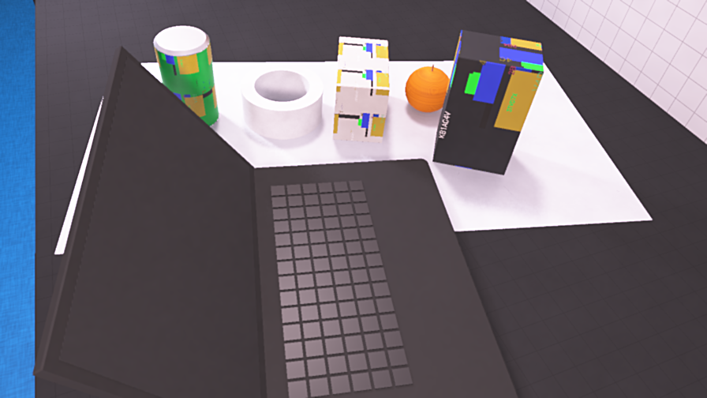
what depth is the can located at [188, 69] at The camera is 64.4 cm from the can located at [188, 69].
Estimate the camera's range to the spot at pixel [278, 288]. Around 54.0 cm.
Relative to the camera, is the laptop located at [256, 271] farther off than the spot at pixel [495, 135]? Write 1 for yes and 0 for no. 0
